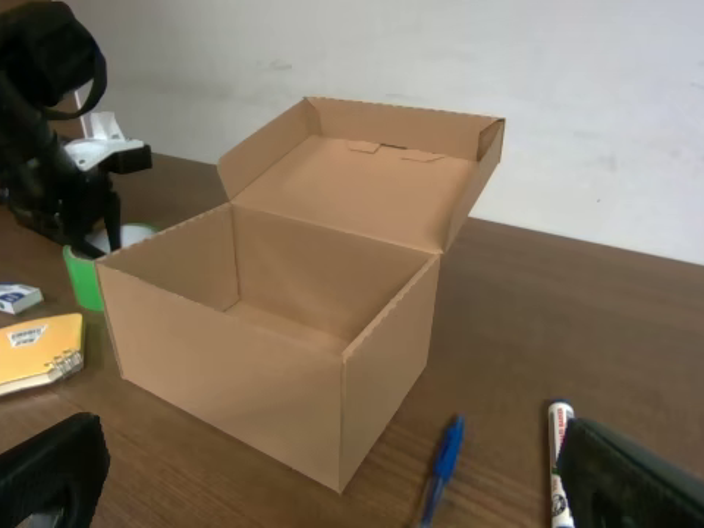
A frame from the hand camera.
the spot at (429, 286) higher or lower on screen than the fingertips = higher
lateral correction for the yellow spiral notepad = left
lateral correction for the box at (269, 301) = left
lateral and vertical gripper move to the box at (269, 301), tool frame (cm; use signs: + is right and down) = (-6.2, 14.3)
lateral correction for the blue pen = right
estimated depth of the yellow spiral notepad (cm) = 36.4
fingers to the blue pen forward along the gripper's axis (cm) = 14.0
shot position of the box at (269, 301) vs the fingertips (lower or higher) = higher
